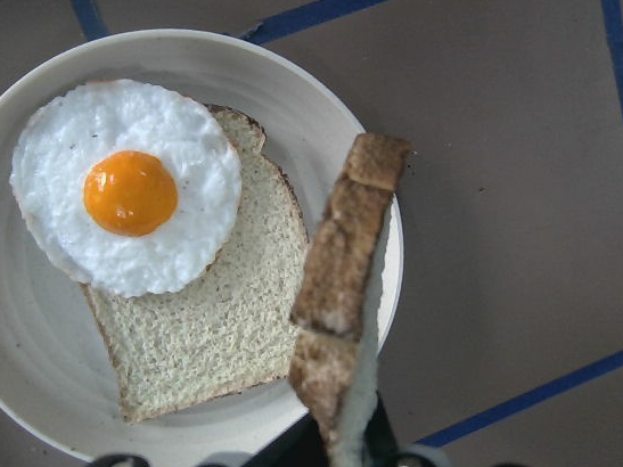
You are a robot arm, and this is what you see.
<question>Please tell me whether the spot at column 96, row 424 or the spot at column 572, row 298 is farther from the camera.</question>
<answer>spot at column 572, row 298</answer>
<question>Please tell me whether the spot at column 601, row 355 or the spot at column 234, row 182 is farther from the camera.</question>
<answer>spot at column 601, row 355</answer>
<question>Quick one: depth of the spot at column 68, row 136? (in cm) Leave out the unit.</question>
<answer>20.9</answer>
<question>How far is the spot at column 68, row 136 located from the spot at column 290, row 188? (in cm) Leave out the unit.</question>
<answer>9.4</answer>
